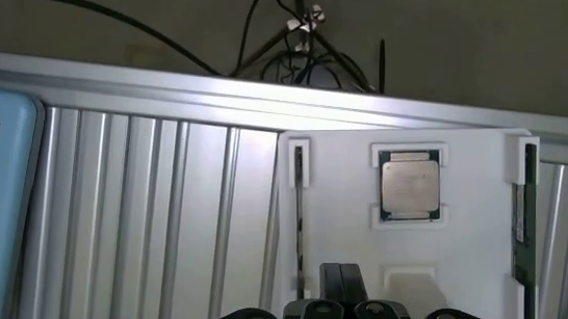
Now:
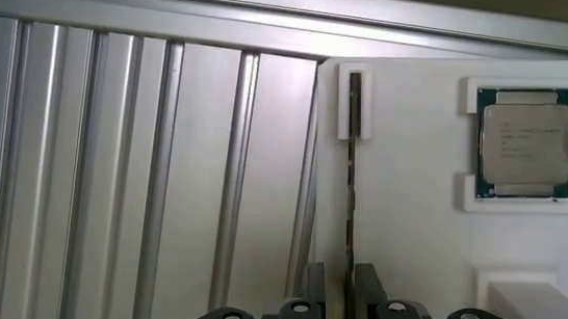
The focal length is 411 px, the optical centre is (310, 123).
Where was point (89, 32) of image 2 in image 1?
[126, 117]
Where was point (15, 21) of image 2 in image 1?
[76, 110]
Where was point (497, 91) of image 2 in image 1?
[391, 153]
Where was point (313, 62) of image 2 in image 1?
[275, 133]
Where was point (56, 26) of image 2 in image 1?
[104, 113]
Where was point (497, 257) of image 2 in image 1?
[397, 258]
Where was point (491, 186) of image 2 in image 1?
[389, 213]
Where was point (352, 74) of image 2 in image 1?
[296, 147]
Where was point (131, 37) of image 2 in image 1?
[154, 120]
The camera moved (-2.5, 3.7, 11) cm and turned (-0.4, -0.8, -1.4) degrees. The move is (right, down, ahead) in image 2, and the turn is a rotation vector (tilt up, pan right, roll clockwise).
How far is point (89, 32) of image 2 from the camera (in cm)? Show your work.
In image 1: (126, 117)
Lens distortion: small
Without the rotation = (126, 117) rotated by (0.4, 0.8, 1.4) degrees = (133, 110)
Disparity in y = 110 − 32 = 78 px
Pixels from centre = 110 − 123 = -13 px
Depth = (focal length × move down − pixels from centre × move ahead) ÷ disparity = (411 × 3.7 − (-13) × 11) ÷ 78 = (1520.7 − (-143)) ÷ 78 = 1663.7 ÷ 78 = 21.3 cm
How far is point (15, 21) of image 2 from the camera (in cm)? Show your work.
In image 1: (76, 110)
Lens distortion: small
Without the rotation = (76, 110) rotated by (0.4, 0.8, 1.4) degrees = (84, 102)
Disparity in y = 102 − 21 = 81 px
Pixels from centre = 102 − 123 = -21 px
Depth = (focal length × move down − pixels from centre × move ahead) ÷ disparity = (411 × 3.7 − (-21) × 11) ÷ 81 = (1520.7 − (-231)) ÷ 81 = 1751.7 ÷ 81 = 21.6 cm
